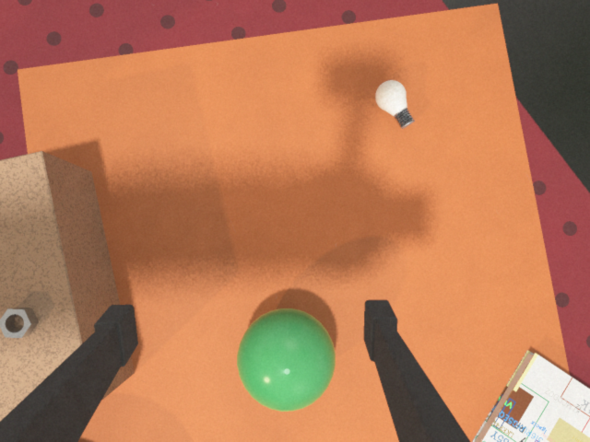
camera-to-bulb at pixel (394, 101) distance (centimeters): 33.1
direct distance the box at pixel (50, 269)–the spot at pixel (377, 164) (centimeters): 23.8
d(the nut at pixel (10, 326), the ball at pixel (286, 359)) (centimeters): 16.1
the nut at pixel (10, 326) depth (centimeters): 25.7
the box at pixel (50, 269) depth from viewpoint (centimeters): 26.4
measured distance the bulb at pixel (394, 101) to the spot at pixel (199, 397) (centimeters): 26.4
